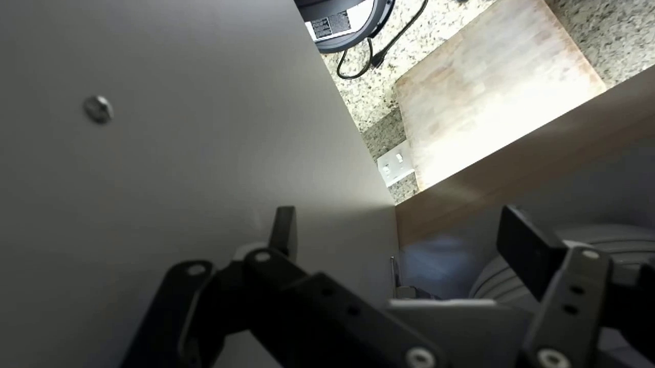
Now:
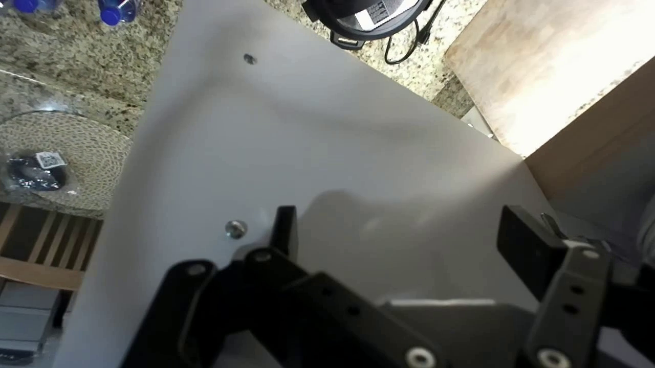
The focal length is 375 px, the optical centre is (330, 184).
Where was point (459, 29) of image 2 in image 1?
[412, 63]
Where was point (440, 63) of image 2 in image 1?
[390, 89]
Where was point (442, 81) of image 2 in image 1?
[389, 106]
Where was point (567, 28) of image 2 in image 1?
[495, 91]
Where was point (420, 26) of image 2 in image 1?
[375, 50]
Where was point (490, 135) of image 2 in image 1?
[412, 170]
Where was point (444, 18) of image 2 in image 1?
[400, 48]
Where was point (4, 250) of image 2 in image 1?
out of view
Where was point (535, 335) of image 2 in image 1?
on the gripper
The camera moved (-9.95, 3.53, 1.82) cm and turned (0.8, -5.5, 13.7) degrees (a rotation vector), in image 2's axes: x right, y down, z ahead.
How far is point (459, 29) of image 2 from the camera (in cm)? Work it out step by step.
Same point in image 1: (412, 63)
Lens distortion: small
With the camera's turn undone = (412, 63) rotated by (-0.8, 5.5, -13.7) degrees = (418, 46)
Parallax in x = 418 - 459 = -41 px
Pixels from centre = 418 - 330 = 88 px
Depth = (focal length × move right - pixels from centre × move ahead) / parallax = (375 × (-9.95) - 88 × 1.82) / (-41) = (-3731.25 - 160.16) / (-41) = -3891.41 / (-41) = 94.9 cm
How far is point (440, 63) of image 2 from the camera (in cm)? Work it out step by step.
Same point in image 1: (390, 89)
Lens distortion: small
With the camera's turn undone = (390, 89) rotated by (-0.8, 5.5, -13.7) degrees = (403, 77)
Parallax in x = 403 - 440 = -37 px
Pixels from centre = 403 - 330 = 73 px
Depth = (focal length × move right - pixels from centre × move ahead) / parallax = (375 × (-9.95) - 73 × 1.82) / (-37) = (-3731.25 - 132.86) / (-37) = -3864.11 / (-37) = 104.4 cm
